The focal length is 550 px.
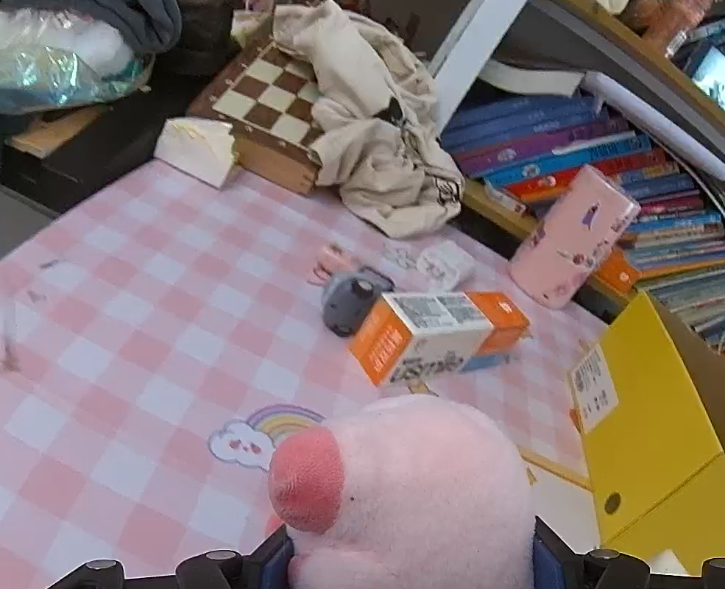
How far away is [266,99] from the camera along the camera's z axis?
0.525 metres

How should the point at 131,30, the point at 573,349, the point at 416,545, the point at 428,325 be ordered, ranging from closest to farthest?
the point at 416,545 → the point at 428,325 → the point at 131,30 → the point at 573,349

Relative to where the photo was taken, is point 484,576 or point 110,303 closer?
point 484,576

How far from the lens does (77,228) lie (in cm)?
35.4

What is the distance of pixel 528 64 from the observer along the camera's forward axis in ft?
1.990

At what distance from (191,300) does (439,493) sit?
0.910 feet

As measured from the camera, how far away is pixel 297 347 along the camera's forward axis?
1.189ft

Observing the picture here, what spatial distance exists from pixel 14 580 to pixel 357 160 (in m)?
0.469

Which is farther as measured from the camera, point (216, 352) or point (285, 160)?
point (285, 160)

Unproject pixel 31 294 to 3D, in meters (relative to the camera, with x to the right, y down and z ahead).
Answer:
(-0.200, -0.009, 0.290)

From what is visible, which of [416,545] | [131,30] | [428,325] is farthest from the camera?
[131,30]

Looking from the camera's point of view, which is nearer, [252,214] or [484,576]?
[484,576]

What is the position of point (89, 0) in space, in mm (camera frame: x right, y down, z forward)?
(-228, -254, 371)

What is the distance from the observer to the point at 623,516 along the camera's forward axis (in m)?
0.333

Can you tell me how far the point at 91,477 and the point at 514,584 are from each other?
200 mm

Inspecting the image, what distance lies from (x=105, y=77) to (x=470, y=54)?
37.7 cm

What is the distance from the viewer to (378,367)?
0.363 m

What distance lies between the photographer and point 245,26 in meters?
0.615

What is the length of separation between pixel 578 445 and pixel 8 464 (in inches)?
16.32

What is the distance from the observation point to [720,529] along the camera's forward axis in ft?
1.022

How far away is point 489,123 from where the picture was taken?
0.687 metres

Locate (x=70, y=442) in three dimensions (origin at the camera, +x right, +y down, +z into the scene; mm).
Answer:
(-143, 64, 233)

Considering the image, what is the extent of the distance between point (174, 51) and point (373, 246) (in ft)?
0.960
